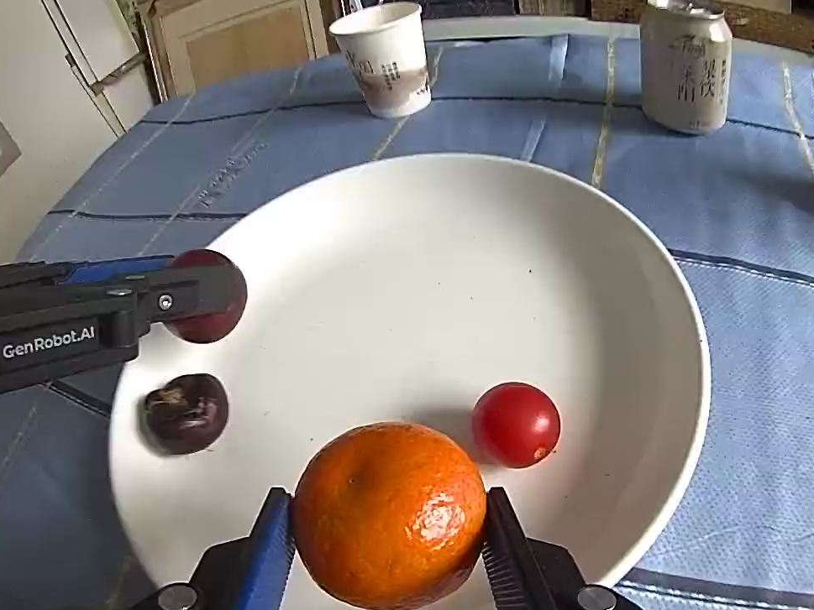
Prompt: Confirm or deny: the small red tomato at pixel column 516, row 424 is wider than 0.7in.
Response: Yes

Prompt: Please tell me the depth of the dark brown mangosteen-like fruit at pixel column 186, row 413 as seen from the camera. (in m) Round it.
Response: Approx. 0.21m

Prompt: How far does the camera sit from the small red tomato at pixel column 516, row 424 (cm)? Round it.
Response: Approx. 17cm

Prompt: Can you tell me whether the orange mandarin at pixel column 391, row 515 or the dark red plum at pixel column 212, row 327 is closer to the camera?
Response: The orange mandarin

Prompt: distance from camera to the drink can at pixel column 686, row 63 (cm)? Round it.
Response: Approx. 24cm

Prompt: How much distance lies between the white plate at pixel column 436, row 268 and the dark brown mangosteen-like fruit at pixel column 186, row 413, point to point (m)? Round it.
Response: Approx. 0.14m

